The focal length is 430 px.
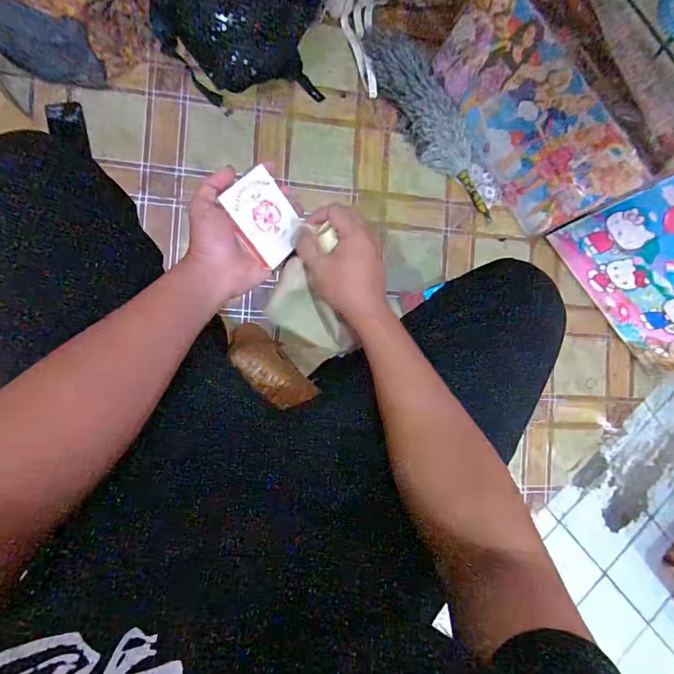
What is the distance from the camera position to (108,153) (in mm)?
995

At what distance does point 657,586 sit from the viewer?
1177mm

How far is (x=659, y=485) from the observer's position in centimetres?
118.6

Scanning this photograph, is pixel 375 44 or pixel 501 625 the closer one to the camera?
pixel 501 625

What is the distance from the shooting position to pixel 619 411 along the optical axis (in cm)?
114.7

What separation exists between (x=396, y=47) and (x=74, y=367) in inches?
41.22

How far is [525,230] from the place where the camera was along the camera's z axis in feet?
3.58

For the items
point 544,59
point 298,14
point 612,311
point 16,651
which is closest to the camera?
point 16,651

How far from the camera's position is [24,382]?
0.32m

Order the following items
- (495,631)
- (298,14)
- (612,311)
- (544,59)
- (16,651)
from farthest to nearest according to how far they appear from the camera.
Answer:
(612,311), (298,14), (544,59), (495,631), (16,651)

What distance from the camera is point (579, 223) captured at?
1.02 m

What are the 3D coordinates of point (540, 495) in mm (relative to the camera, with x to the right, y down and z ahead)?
(526, 410, 1108)

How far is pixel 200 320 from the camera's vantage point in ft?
1.35

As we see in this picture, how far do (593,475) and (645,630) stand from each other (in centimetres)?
45.7

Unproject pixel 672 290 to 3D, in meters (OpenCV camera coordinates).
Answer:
(0.765, -0.107, 0.978)

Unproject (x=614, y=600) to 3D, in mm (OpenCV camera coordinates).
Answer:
(741, 704, 1146)

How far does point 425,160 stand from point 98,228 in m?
0.81

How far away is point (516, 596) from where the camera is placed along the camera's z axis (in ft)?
1.07

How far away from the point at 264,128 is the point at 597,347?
0.99m

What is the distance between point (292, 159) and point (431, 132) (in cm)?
33.8

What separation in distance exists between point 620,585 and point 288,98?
1.52 metres

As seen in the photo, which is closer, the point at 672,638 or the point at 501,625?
the point at 501,625

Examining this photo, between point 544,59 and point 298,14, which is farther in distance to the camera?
point 298,14
